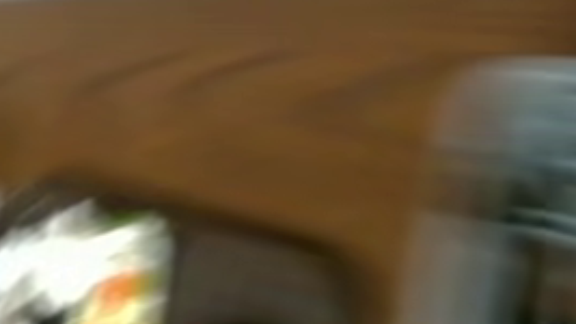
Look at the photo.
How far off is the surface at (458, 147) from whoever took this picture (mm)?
404 mm.
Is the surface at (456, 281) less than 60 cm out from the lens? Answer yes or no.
Yes.
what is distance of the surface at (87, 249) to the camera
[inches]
18.5 in.
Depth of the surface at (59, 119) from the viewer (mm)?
535 mm.
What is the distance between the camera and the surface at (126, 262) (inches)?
17.9 in.
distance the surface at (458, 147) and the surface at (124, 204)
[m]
0.225 m.
